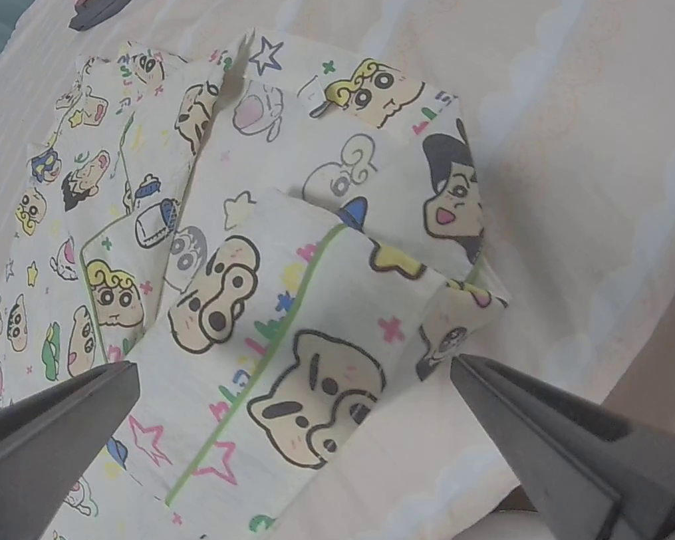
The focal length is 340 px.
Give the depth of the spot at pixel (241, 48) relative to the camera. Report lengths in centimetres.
Roughly 17 cm.
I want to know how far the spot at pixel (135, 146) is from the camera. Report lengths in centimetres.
Roughly 19 cm.
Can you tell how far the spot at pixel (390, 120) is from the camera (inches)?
Roughly 6 in.
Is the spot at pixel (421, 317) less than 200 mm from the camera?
Yes.
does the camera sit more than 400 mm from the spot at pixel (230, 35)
No.
